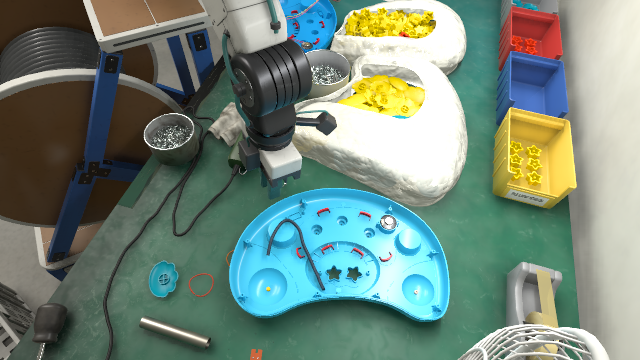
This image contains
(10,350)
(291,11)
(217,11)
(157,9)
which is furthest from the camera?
(10,350)

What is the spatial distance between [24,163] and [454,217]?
1.010 meters

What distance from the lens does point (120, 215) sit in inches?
25.70

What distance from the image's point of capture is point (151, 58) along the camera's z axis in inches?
53.27

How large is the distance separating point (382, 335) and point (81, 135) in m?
0.874

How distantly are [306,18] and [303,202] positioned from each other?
0.550 meters

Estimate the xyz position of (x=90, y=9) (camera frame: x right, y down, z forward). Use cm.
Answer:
(-50.2, -37.3, 84.9)

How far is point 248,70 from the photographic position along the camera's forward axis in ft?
1.422

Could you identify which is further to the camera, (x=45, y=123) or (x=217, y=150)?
(x=45, y=123)

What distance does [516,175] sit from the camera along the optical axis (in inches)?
28.60

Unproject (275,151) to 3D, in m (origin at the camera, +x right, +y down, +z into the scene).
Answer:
(-0.062, -0.040, 0.543)

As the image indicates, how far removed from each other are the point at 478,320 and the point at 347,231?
23.5 cm

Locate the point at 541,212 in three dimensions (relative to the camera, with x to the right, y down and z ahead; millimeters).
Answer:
(393, 58, 689)

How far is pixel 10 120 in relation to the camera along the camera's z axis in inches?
33.97

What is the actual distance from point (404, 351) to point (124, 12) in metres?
0.867

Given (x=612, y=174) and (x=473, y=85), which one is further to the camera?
(x=473, y=85)

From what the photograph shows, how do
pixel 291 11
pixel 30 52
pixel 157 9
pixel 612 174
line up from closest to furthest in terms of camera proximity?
pixel 612 174 → pixel 157 9 → pixel 291 11 → pixel 30 52

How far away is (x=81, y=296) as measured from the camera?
573 mm

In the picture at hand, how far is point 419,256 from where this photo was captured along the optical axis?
61.4 centimetres

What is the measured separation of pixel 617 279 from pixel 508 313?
0.546 feet

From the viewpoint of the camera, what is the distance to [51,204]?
43.15 inches

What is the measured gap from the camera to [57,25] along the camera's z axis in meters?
1.135

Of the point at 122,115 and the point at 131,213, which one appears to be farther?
the point at 122,115
